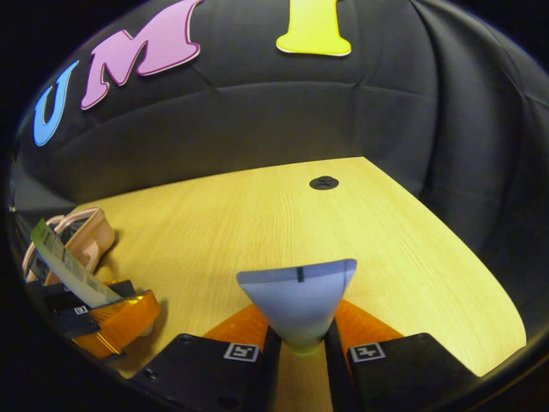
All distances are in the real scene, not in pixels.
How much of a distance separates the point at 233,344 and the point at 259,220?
0.22m

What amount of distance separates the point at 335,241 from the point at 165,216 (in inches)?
12.10

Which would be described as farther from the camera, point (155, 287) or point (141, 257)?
point (141, 257)

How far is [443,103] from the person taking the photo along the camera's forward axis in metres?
0.32

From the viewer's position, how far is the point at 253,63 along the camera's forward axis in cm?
30.0

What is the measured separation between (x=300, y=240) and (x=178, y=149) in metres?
0.38

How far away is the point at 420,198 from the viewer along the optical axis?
52.0cm

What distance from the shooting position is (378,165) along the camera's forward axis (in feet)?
1.54

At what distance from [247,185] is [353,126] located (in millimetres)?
288

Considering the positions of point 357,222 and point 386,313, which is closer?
point 386,313

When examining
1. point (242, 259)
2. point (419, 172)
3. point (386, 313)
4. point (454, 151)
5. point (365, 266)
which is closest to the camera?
point (386, 313)

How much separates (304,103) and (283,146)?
12.2 cm

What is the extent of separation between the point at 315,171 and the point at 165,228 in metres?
0.32

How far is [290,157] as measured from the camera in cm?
45.4

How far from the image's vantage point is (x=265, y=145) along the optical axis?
0.43m

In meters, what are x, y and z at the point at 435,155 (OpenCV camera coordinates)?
(0.472, -0.176, 0.425)

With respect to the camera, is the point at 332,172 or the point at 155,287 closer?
the point at 155,287

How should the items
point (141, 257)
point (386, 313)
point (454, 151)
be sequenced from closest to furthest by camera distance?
point (386, 313) < point (141, 257) < point (454, 151)

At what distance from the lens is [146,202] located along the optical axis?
0.42 meters

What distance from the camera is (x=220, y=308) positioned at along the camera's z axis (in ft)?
0.53

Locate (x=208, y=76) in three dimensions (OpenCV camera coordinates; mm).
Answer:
(-146, -297, 307)

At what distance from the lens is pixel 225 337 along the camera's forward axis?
0.08 meters

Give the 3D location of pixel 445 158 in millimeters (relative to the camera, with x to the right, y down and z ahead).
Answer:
(480, -160, 394)
